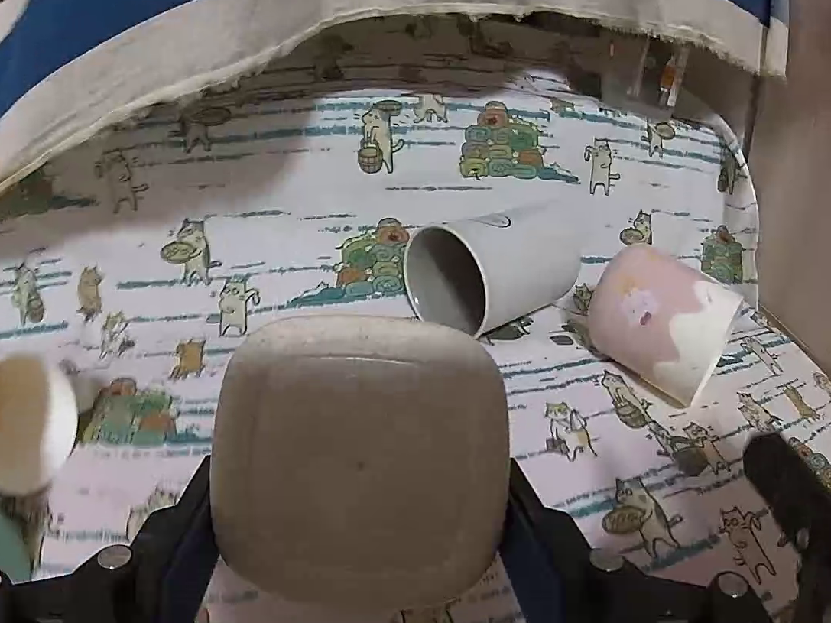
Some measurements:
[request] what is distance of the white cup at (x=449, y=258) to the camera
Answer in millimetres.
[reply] 336 mm
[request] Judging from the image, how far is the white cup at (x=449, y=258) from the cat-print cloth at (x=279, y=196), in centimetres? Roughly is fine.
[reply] 13 cm
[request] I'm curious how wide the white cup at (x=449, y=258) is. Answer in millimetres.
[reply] 70 mm
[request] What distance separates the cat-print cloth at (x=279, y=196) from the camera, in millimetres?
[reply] 334 mm
